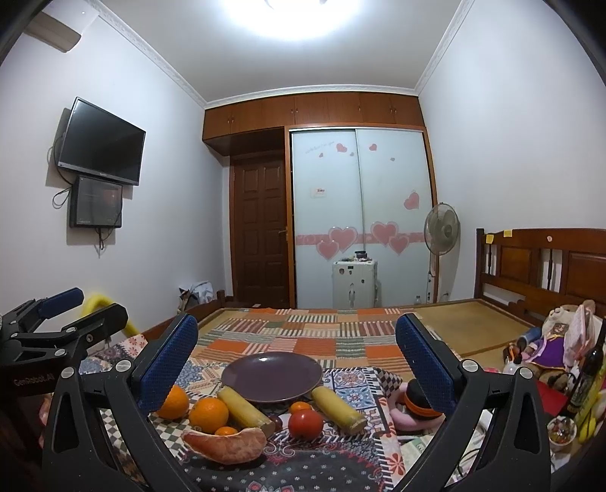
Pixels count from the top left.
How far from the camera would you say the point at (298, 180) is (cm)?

233.4 cm from the camera.

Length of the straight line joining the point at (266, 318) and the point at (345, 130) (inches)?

Roughly 79.9 in.

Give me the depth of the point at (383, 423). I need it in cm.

Somewhere near 26.3 cm.

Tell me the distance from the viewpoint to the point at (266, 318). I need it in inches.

About 54.5 in from the camera.

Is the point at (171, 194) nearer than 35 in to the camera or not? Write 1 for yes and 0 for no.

0

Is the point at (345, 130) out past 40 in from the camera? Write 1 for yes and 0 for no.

1

